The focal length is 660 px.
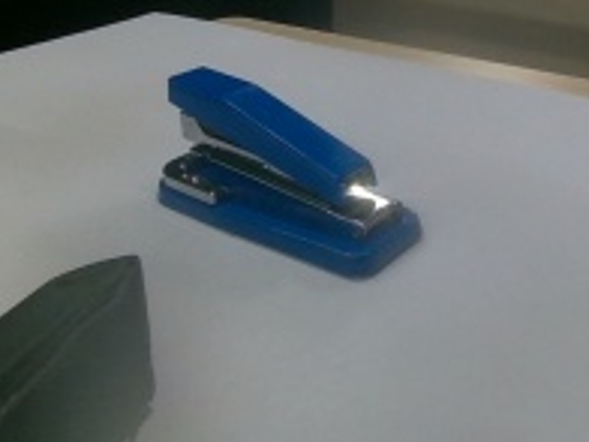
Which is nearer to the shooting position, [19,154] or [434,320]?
[434,320]

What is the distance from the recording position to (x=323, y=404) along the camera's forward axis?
210 mm

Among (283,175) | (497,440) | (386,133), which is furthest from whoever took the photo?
(386,133)

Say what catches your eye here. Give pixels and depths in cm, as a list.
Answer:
- stapler (283,172): 29.0 cm

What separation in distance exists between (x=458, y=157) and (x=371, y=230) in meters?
0.112

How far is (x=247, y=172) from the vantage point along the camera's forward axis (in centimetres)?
30.6

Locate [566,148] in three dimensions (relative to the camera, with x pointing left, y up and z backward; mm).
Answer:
(-155, 41, -356)

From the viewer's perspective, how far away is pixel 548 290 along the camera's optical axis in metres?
0.247

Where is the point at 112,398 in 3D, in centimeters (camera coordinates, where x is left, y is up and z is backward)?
(2.2, -2.2, -8.3)

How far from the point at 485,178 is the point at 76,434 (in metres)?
0.290

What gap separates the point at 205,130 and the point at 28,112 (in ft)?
0.658

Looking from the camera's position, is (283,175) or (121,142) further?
(121,142)

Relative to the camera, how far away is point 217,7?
3.616ft

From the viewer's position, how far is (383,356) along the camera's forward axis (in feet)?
0.740

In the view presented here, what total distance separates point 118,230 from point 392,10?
154.4 centimetres

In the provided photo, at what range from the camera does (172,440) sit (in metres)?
0.205

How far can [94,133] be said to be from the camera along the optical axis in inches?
16.90

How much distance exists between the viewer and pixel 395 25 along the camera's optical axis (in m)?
1.730
